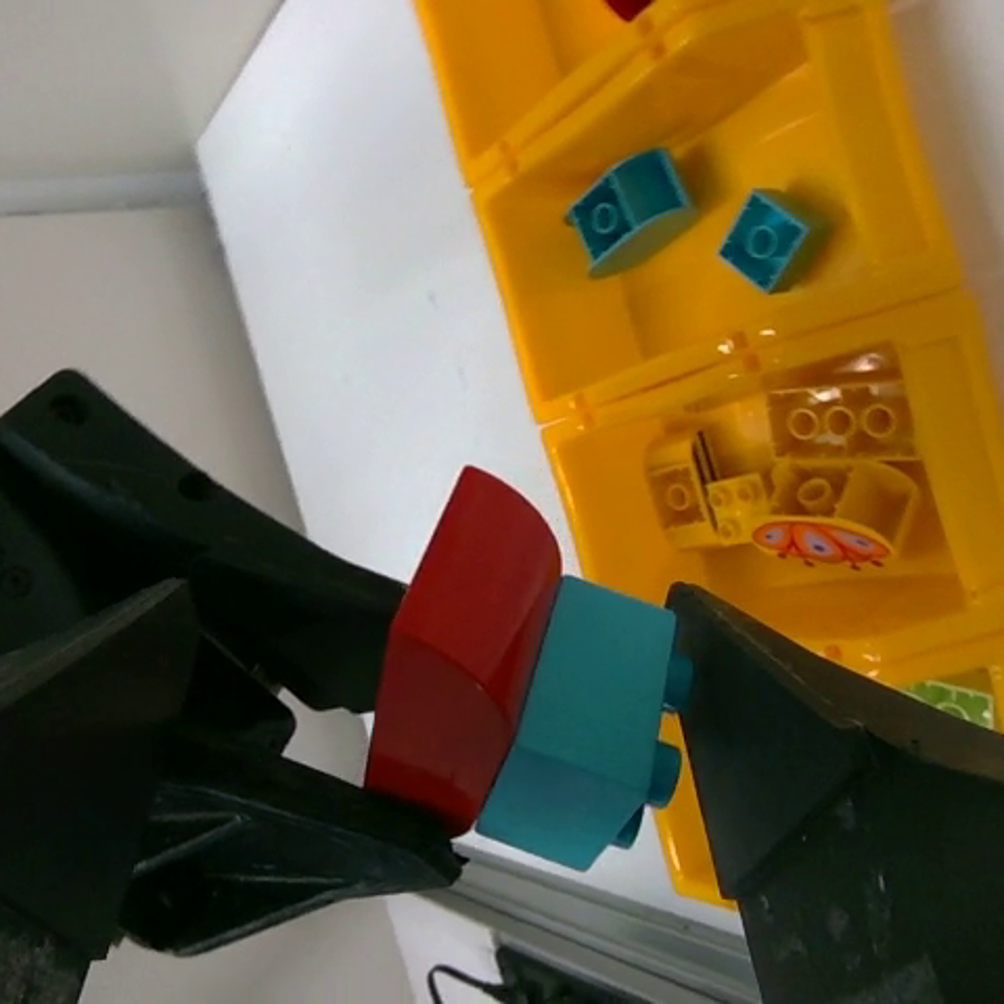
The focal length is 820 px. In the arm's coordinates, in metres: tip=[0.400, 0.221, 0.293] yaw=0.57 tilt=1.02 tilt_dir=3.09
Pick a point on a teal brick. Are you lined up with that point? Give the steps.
Teal brick: pixel (588, 701)
Where the gripper would land if it went straight down: (1002, 408)
Error right in the image ≈ 0.043 m, ignoring height (the point only appears left of the landing spot because of the viewpoint)
Error up in the image ≈ 0.003 m
Image right, in the arm's axes = (cos(yaw), sin(yaw)) = (cos(0.57), sin(0.57)) = (0.842, 0.540)
Image up, in the arm's axes = (-sin(yaw), cos(yaw)) = (-0.540, 0.842)
Move = error right * image right + error up * image up = 0.043 * (0.842, 0.540) + 0.003 * (-0.540, 0.842) = (0.035, 0.026) m
New position = tip + move = (0.400, 0.221) + (0.035, 0.026) = (0.435, 0.247) m
Length of the move = sqrt(0.035^2 + 0.026^2) = 0.044 m
Lined up (within 0.02 m)? 0.044 >= 0.02, so no
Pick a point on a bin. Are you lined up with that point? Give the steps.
Bin: pixel (714, 356)
Where the gripper would land if it went straight down: (1002, 408)
Error right in the image ≈ -0.083 m
Error up in the image ≈ 0.012 m
Image right, in the arm's axes = (cos(yaw), sin(yaw)) = (cos(0.57), sin(0.57)) = (0.842, 0.540)
Image up, in the arm's axes = (-sin(yaw), cos(yaw)) = (-0.540, 0.842)
Move = error right * image right + error up * image up = -0.083 * (0.842, 0.540) + 0.012 * (-0.540, 0.842) = (-0.076, -0.035) m
New position = tip + move = (0.400, 0.221) + (-0.076, -0.035) = (0.324, 0.186) m
Length of the move = sqrt((-0.076)^2 + (-0.035)^2) = 0.084 m
Lined up (within 0.02 m)? 0.084 >= 0.02, so no
